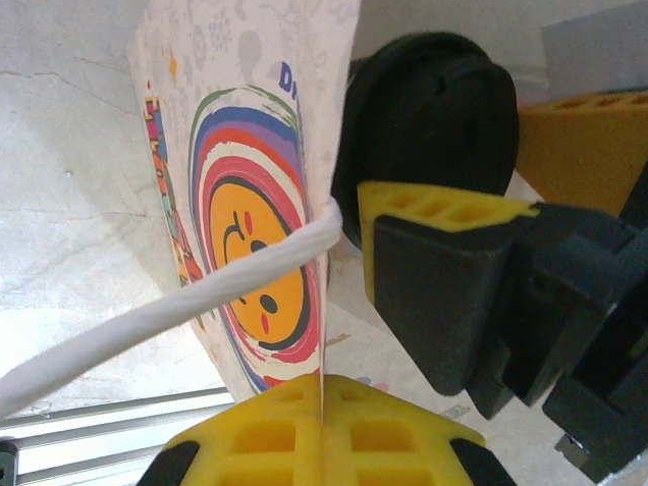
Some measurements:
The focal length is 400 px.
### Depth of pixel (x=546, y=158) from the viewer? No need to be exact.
16 cm.

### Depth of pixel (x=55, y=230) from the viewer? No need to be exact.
26 cm.

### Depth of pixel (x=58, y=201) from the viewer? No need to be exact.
26 cm.

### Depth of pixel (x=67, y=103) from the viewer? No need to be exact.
25 cm.

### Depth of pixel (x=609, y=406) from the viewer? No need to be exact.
8 cm.

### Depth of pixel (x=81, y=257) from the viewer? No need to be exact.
27 cm.

